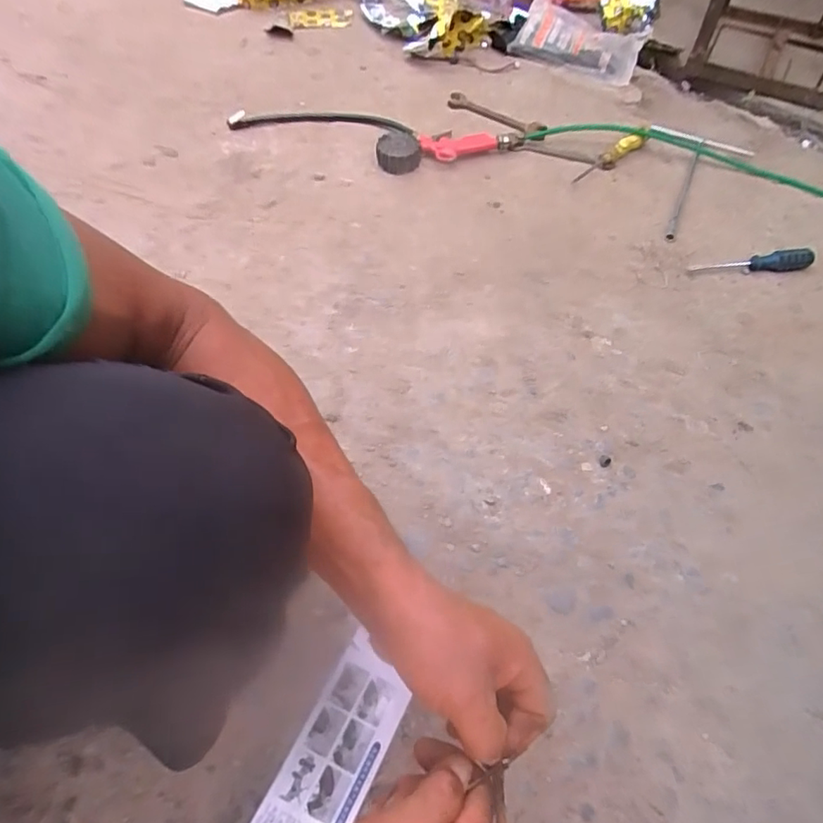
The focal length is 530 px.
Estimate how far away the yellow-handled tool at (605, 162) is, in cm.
92.7
